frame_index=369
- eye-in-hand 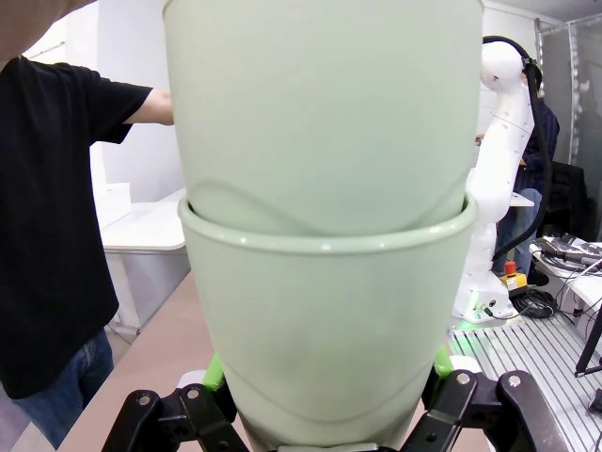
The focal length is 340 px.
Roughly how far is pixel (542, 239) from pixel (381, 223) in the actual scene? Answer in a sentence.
It comes to 133.3 cm.
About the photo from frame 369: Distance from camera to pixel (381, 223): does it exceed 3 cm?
yes
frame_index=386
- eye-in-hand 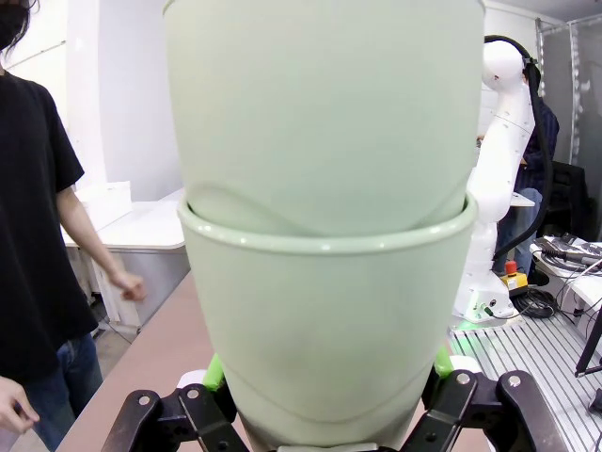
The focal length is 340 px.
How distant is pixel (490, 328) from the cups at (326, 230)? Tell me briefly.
93.2 cm
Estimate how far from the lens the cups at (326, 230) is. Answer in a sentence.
I'd estimate 6.2 cm.
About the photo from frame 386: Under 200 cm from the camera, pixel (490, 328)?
yes
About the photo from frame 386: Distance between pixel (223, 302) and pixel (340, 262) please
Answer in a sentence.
It comes to 2.9 cm.
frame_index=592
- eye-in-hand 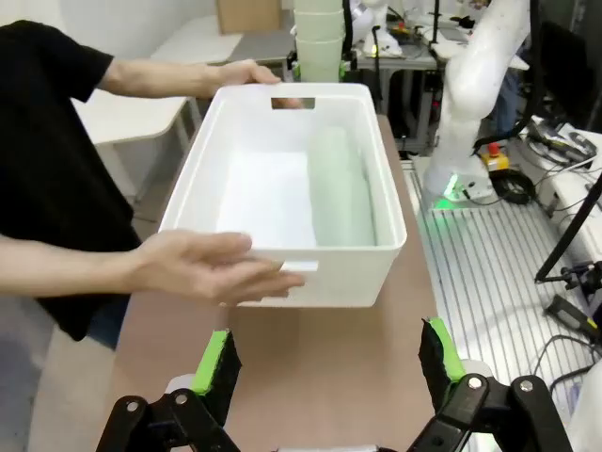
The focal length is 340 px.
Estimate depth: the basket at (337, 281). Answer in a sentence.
The depth is 36.0 cm.
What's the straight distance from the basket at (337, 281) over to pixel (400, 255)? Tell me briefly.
Looks like 34.5 cm.
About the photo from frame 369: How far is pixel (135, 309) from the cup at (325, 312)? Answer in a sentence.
It comes to 233.2 cm.
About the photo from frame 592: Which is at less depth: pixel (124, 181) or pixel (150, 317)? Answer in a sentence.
Pixel (150, 317) is the nearer one.
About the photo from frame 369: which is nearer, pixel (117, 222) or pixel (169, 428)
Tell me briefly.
Should be pixel (169, 428).
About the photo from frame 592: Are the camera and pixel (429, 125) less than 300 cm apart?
yes
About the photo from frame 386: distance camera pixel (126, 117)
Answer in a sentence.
The camera is 186.8 cm from pixel (126, 117).
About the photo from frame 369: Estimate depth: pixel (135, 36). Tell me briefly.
Roughly 185.3 cm from the viewpoint.
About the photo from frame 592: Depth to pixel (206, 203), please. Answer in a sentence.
That's 44.4 cm.
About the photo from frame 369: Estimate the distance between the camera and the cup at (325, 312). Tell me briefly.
Roughly 6.6 cm.
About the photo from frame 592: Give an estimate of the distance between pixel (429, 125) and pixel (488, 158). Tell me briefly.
Just about 127.7 cm.
